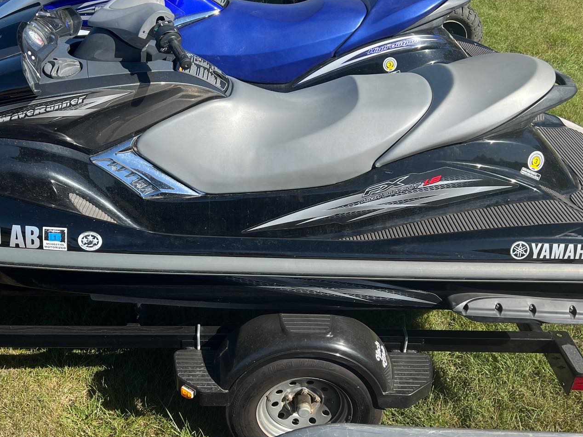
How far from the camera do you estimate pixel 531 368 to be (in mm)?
3478

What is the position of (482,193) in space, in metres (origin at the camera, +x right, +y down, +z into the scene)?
(0.70, -0.09, 2.68)

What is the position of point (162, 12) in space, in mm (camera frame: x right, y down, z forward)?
(-459, -737, 2507)

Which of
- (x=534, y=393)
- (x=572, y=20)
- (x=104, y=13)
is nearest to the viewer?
(x=104, y=13)

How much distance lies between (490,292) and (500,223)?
276 millimetres

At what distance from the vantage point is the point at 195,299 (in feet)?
9.04

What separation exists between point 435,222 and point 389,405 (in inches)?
28.7

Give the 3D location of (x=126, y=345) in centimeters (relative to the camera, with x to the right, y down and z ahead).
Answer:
(-68, 53, 289)

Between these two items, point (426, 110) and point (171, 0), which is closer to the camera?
point (426, 110)

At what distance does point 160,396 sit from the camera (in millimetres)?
3204

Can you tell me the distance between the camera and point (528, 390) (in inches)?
132

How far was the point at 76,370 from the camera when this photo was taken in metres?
3.32

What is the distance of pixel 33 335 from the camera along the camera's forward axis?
113 inches

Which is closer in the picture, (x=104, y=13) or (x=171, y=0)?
(x=104, y=13)

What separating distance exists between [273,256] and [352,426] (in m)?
0.67

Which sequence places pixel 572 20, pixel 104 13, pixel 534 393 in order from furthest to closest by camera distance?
pixel 572 20 → pixel 534 393 → pixel 104 13

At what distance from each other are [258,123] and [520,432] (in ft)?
4.50

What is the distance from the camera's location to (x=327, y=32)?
3.90 metres

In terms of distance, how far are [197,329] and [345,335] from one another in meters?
0.61

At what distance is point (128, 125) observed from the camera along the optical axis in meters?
2.52

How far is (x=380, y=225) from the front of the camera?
265 centimetres

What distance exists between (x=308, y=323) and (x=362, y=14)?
2.06 meters

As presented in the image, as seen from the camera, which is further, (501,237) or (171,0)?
(171,0)
